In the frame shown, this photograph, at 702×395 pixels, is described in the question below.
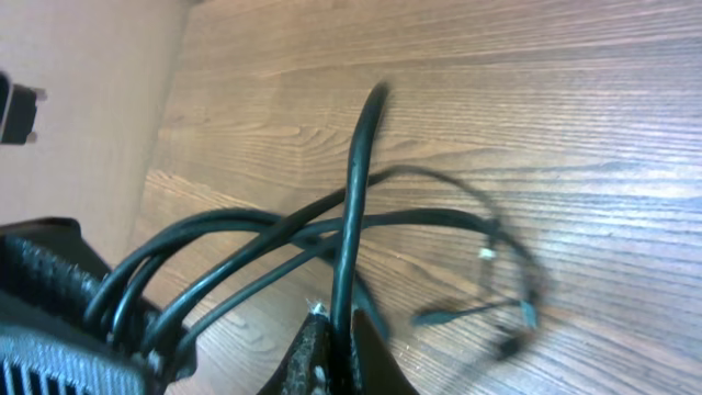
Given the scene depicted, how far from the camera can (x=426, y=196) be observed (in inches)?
14.16

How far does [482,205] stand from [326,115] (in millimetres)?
238

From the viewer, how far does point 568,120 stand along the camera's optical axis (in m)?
0.291

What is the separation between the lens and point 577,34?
0.297 metres

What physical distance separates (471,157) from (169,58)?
738 mm

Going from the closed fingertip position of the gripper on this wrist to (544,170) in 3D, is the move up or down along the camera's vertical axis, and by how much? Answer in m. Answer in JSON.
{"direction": "up", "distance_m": 0.056}

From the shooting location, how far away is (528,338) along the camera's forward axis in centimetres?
28.3

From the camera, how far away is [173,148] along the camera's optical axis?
2.418 ft

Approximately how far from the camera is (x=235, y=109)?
61.2 centimetres

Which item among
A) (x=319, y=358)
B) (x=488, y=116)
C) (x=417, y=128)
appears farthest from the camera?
(x=417, y=128)

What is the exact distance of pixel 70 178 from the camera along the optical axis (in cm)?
70.6

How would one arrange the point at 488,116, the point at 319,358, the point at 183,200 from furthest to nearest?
the point at 183,200 → the point at 488,116 → the point at 319,358

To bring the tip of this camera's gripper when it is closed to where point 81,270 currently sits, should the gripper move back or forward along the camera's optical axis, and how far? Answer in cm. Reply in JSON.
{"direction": "forward", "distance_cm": 2.7}

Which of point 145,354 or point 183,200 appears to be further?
point 183,200

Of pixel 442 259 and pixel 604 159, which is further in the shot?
pixel 442 259

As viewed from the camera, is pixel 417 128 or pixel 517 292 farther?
pixel 417 128

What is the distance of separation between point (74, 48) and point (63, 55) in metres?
0.023

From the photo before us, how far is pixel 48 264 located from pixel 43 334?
3.7 cm

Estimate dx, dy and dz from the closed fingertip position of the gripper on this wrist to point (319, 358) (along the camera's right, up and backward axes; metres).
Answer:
(-0.005, 0.004, 0.028)

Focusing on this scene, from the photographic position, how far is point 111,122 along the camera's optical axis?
28.92 inches

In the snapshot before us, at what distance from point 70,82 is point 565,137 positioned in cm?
82.3

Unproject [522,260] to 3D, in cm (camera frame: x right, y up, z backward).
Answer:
(14.6, -5.4, -29.5)

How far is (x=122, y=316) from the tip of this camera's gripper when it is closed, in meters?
0.075

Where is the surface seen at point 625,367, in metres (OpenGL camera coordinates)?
(0.193, -0.119, -0.244)

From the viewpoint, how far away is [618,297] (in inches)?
9.94

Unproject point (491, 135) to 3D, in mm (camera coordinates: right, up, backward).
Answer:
(133, 56, -329)

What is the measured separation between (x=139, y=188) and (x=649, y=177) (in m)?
0.882
